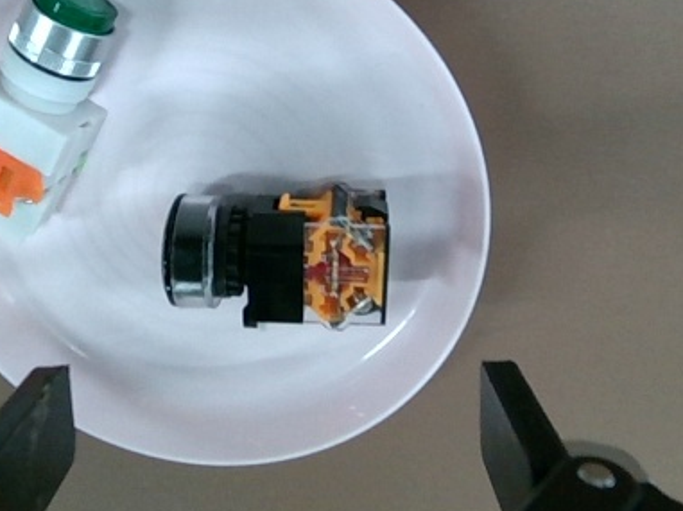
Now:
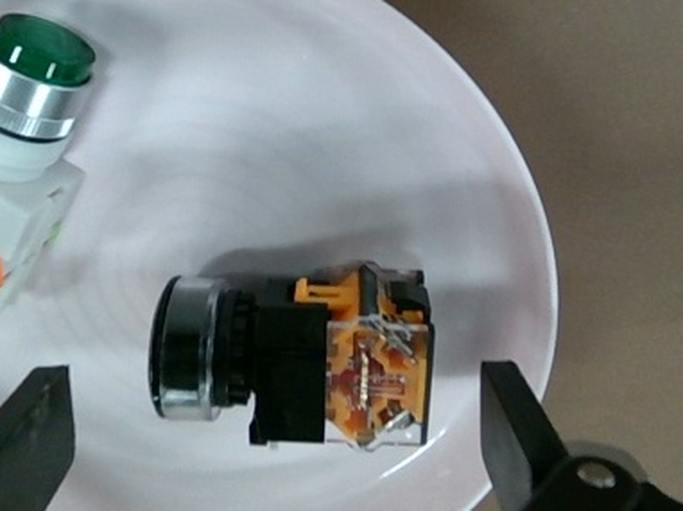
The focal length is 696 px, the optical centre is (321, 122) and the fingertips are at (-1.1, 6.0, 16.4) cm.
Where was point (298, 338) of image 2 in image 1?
[281, 237]
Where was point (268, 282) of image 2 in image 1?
[257, 197]
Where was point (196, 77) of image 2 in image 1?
[200, 32]
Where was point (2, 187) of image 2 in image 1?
[44, 117]
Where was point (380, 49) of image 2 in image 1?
[350, 8]
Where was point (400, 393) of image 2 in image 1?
[364, 281]
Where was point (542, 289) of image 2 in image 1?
[478, 206]
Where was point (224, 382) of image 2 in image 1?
[223, 276]
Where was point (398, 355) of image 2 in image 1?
[362, 250]
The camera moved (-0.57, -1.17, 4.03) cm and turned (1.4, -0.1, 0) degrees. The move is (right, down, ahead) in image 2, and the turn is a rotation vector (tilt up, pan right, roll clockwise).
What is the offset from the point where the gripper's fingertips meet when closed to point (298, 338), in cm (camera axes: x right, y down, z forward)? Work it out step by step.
Match in image 1: (281, 237)
Lens distortion: small
With the camera's turn undone = (281, 237) rotated by (-1.4, 0.1, 0) degrees = (282, 255)
Shift in y = 255 - 338 = -83 px
Pixels from centre = 255 - 122 = 133 px
Depth = (focal length * move down - pixels from centre * move ahead) / shift = (696 * (-1.17) - 133 * 4.03) / (-83) = (-814.32 - 535.99) / (-83) = -1350.31 / (-83) = 16.3 cm
Right of the camera = (x - centre x) * depth / focal length = (298 - 321) * 16.3 / 696 = -0.5 cm
Down from the camera = (y - centre y) * depth / focal length = (338 - 122) * 16.3 / 696 = 5.1 cm
Offset = (right, down, depth) - fingertips = (-0.5, 5.1, 16.3) - (-1.1, 6.0, 16.4) = (0.6, -0.9, -0.1) cm
Between the fingers? yes
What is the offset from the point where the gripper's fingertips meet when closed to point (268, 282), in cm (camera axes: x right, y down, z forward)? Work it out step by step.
Match in image 1: (257, 197)
Lens distortion: small
With the camera's turn undone = (257, 197) rotated by (-1.4, 0.1, 0) degrees = (258, 214)
Shift in y = 214 - 282 = -68 px
Pixels from centre = 214 - 122 = 92 px
Depth = (focal length * move down - pixels from centre * move ahead) / shift = (696 * (-1.17) - 92 * 4.03) / (-68) = (-814.32 - 370.76) / (-68) = -1185.08 / (-68) = 17.4 cm
Right of the camera = (x - centre x) * depth / focal length = (268 - 321) * 17.4 / 696 = -1.3 cm
Down from the camera = (y - centre y) * depth / focal length = (282 - 122) * 17.4 / 696 = 4.0 cm
Offset = (right, down, depth) - fingertips = (-1.3, 4.0, 17.4) - (-1.1, 6.0, 16.4) = (-0.2, -2.0, 1.0) cm
Between the fingers? no
